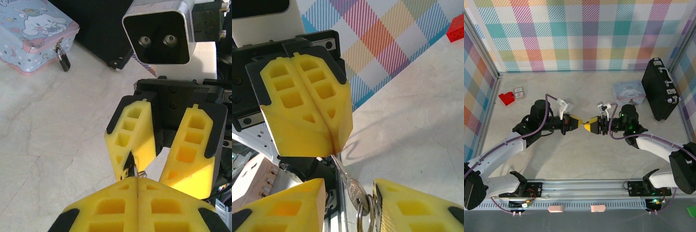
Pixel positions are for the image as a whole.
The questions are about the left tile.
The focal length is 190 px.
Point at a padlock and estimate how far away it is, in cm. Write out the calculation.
Location: (62, 55)
Opposite edges: (57, 41), (66, 71)
Size in the image = sqrt((66 - 57)**2 + (71 - 41)**2) = 31 px
Physical size ~ 6.6 cm
Distance from the camera = focal length * physical size / size in the image = 190 * 6.6 / 31 = 40.5 cm
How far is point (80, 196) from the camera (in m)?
0.30
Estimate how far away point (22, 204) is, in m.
0.26
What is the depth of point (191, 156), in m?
0.11
